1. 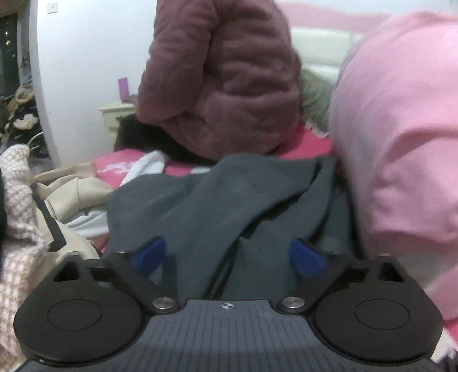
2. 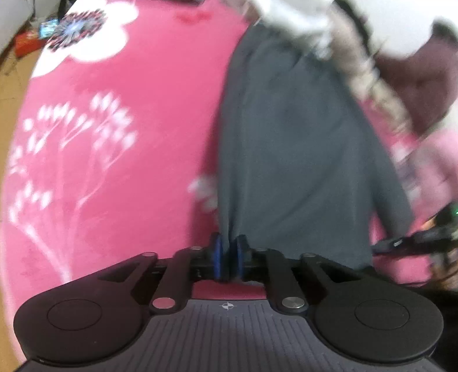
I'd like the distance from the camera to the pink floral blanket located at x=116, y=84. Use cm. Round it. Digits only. 23
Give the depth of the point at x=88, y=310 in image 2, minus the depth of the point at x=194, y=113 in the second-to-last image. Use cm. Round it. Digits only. -42
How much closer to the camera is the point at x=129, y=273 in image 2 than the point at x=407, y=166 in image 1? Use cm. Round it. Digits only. 4
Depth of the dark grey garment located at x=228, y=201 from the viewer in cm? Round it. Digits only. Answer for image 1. 19
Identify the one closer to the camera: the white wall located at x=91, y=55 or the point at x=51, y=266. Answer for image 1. point at x=51, y=266
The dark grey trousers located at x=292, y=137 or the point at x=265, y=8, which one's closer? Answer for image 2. dark grey trousers located at x=292, y=137
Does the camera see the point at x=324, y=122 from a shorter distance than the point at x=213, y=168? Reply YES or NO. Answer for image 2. NO
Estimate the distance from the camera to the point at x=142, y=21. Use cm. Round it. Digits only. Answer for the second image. 29
